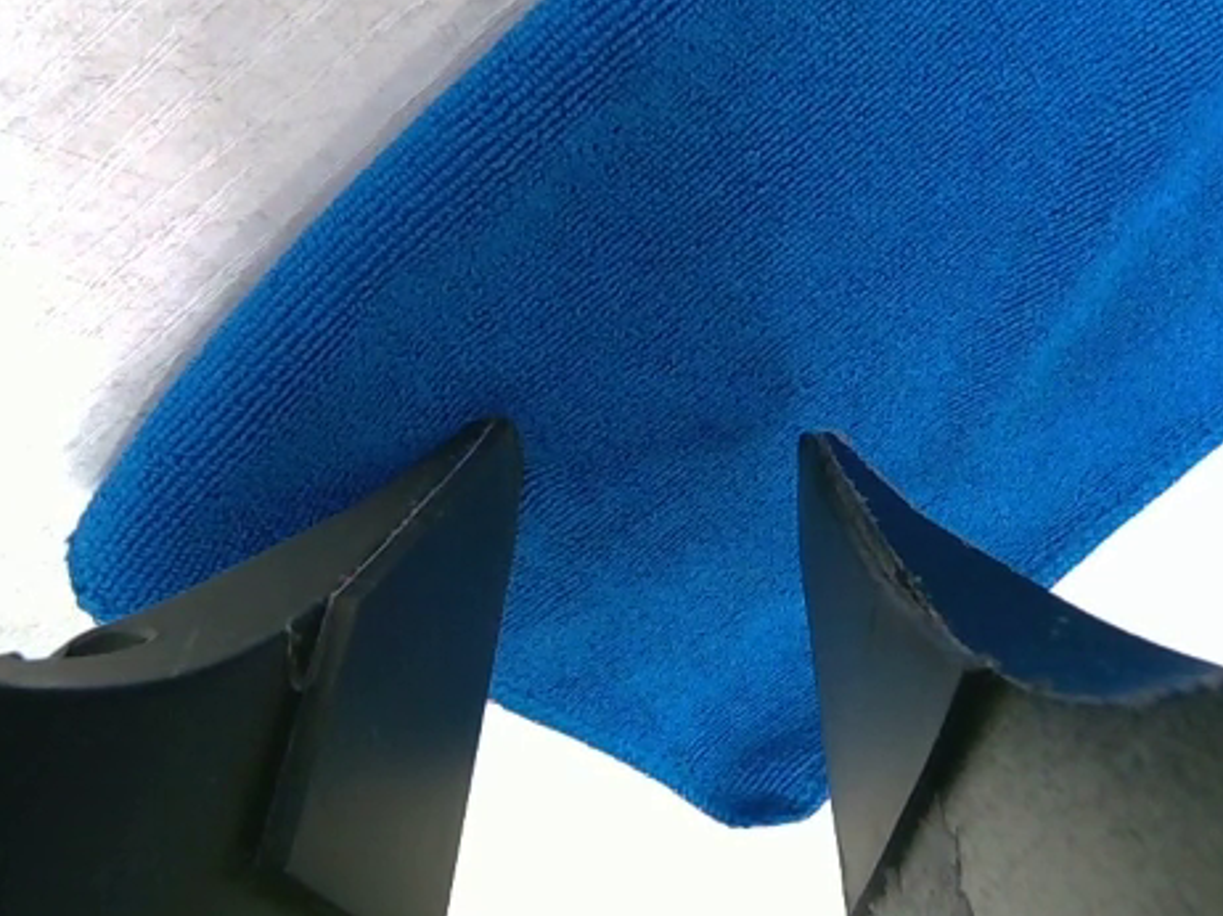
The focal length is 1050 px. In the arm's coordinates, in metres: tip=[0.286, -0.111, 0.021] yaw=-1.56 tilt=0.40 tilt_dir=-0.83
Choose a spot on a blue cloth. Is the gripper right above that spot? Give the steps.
Blue cloth: pixel (959, 109)
Spot straight below the gripper: (642, 421)
Error right in the picture ~ 0.046 m
Error up in the picture ~ 0.044 m
Picture right, in the arm's axes = (cos(yaw), sin(yaw)) = (cos(-1.56), sin(-1.56)) = (0.011, -1.000)
Picture up, in the arm's axes = (-sin(yaw), cos(yaw)) = (1.000, 0.011)
Move = error right * picture right + error up * picture up = 0.046 * (0.011, -1.000) + 0.044 * (1.000, 0.011) = (0.045, -0.046) m
Goal = tip + move = (0.286, -0.111) + (0.045, -0.046) = (0.331, -0.157) m
Distance to move = sqrt(0.045**2 + (-0.046)**2) = 0.064 m
Lined up (within 0.02 m)? 0.064 >= 0.02, so no
